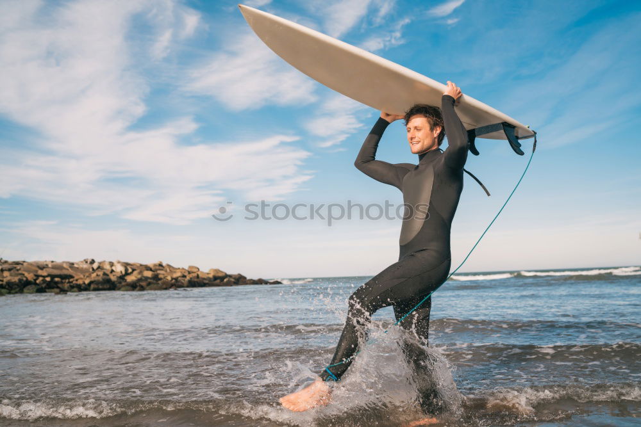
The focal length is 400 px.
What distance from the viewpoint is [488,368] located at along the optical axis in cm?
433

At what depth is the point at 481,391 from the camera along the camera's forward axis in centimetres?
350

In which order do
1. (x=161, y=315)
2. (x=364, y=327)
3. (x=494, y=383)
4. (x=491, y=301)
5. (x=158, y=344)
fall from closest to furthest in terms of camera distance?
(x=364, y=327) < (x=494, y=383) < (x=158, y=344) < (x=161, y=315) < (x=491, y=301)

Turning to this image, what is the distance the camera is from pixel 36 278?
70.8ft

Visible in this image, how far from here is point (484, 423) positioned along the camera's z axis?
277 cm

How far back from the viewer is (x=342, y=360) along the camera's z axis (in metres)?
2.51

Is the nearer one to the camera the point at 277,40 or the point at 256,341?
the point at 277,40

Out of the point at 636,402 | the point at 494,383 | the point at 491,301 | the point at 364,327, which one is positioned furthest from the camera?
the point at 491,301

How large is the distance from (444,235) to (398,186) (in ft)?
1.80

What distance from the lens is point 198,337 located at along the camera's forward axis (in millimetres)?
6367

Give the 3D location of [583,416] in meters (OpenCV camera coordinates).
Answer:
(1.85, 1.43, 2.81)

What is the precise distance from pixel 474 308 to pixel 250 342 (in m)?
6.44

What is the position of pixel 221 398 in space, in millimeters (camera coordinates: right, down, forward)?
(-843, 1577, 3396)

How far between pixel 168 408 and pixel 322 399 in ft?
4.62

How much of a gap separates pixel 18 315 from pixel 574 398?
11.4m

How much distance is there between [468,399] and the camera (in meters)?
3.29

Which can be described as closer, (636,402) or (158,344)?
(636,402)

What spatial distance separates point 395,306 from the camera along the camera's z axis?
8.92 feet

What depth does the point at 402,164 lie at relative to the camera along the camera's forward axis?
2.99m

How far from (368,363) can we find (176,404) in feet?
5.24

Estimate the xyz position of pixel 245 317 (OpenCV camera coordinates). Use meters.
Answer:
(-1.65, 2.30, 8.79)

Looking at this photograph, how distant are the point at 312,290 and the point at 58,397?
1695 centimetres

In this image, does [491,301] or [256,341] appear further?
[491,301]
